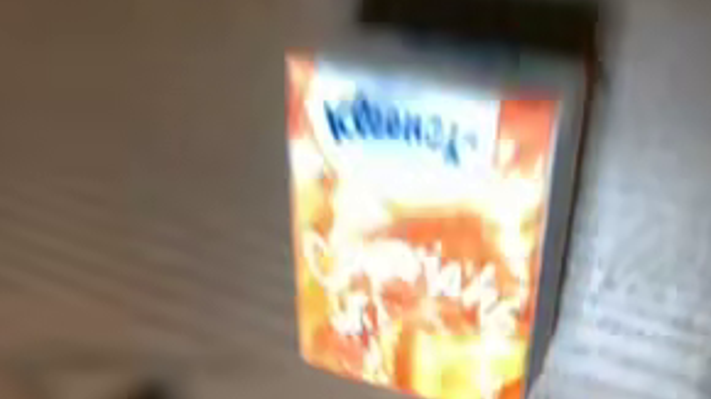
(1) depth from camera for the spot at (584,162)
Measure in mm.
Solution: I'd say 158 millimetres.
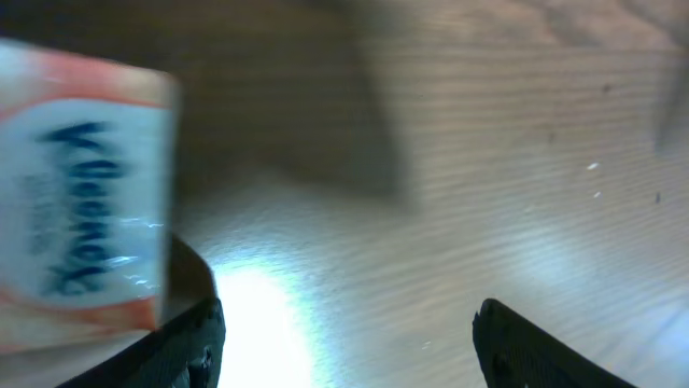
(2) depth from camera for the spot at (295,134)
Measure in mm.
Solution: I'd say 99 millimetres.
